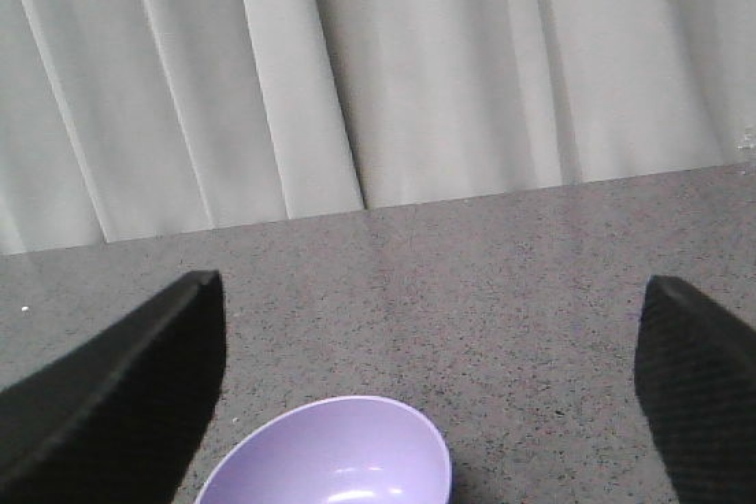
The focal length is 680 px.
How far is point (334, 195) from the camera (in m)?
0.805
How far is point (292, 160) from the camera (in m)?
0.792
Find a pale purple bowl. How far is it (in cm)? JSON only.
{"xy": [354, 449], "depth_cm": 40.3}
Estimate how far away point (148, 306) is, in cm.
10.1
